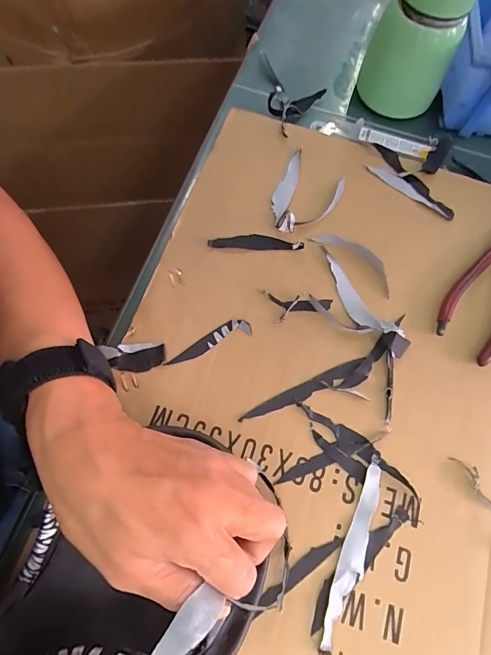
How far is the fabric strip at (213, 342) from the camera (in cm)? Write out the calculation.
Edges: (163, 364), (251, 326)
True size ≈ 7.4 cm
Size in the image = √((251 - 163)² + (364 - 326)²) = 96 px
Focal length ≈ 380 px
Depth = focal length × true size / size in the image = 380 × 7.4 / 96 = 29.3 cm
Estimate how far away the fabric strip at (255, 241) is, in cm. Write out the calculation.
Edges: (207, 240), (304, 247)
True size ≈ 8.3 cm
Size in the image = √((304 - 207)² + (247 - 240)²) = 97 px
Depth = focal length × true size / size in the image = 380 × 8.3 / 97 = 32.5 cm
